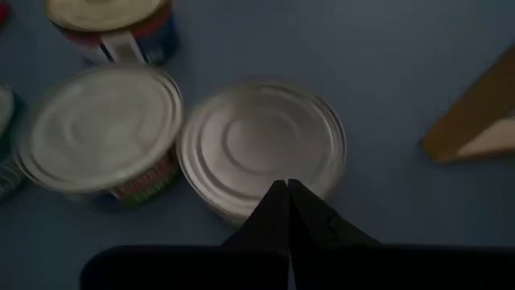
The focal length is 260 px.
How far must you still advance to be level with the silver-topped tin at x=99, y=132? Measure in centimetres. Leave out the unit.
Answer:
3.1
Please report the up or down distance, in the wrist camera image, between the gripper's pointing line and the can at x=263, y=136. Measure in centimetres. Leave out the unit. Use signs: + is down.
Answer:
-1.5
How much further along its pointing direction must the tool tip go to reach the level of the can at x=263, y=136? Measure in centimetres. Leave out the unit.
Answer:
2.8
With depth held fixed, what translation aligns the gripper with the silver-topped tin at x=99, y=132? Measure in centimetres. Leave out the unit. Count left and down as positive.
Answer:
[9.3, -1.6]
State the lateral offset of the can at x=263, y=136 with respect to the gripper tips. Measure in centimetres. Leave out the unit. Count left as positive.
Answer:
0.9
